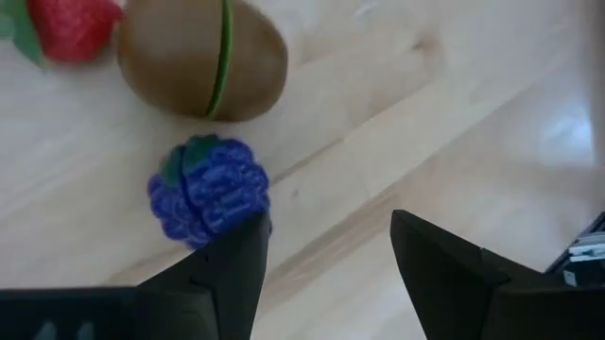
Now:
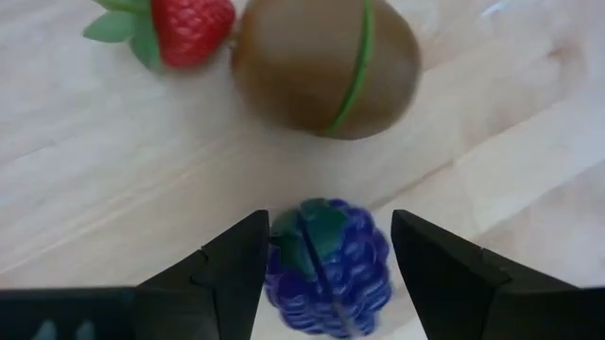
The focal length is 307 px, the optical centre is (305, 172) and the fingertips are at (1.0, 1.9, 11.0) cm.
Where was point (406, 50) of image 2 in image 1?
[270, 45]
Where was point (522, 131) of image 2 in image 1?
[397, 111]
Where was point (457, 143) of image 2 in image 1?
[343, 123]
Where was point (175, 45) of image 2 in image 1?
[58, 44]
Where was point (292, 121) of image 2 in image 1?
[178, 107]
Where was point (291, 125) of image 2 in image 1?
[178, 110]
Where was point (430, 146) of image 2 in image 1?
[320, 127]
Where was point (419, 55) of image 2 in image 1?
[284, 49]
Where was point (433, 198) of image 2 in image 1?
[328, 170]
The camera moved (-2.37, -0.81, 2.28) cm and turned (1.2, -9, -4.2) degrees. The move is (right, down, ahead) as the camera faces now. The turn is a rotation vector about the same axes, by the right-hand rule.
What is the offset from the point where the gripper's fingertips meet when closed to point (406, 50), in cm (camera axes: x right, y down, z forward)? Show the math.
In image 1: (270, 45)
Lens distortion: small
With the camera's turn undone = (270, 45) rotated by (-1.2, 9, 4.2) degrees = (327, 52)
Shift in x = 327 - 406 = -79 px
Pixels from centre = 327 - 305 = 22 px
Depth = (focal length × move right - pixels from centre × move ahead) / shift = (307 × (-2.37) - 22 × 2.28) / (-79) = (-727.59 - 50.16) / (-79) = -777.75 / (-79) = 9.8 cm
Right of the camera = (x - centre x) × depth / focal length = (406 - 305) × 9.8 / 307 = 3.2 cm
Down from the camera = (y - centre y) × depth / focal length = (50 - 172) × 9.8 / 307 = -3.9 cm
Offset = (right, down, depth) - fingertips = (3.2, -3.9, 9.8) - (1.0, 1.9, 11.0) = (2.2, -5.8, -1.2) cm
Between the fingers? no
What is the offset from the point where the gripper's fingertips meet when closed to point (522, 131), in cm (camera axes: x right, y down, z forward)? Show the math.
In image 1: (397, 111)
Lens distortion: small
With the camera's turn undone = (397, 111) rotated by (-1.2, 9, 4.2) degrees = (456, 123)
Shift in x = 456 - 522 = -66 px
Pixels from centre = 456 - 305 = 151 px
Depth = (focal length × move right - pixels from centre × move ahead) / shift = (307 × (-2.37) - 151 × 2.28) / (-66) = (-727.59 - 344.28) / (-66) = -1071.87 / (-66) = 16.2 cm
Right of the camera ≈ 11.6 cm
Down from the camera ≈ -2.2 cm
Offset = (right, down, depth) - fingertips = (11.6, -2.2, 16.2) - (1.0, 1.9, 11.0) = (10.6, -4.1, 5.2) cm
Between the fingers? no
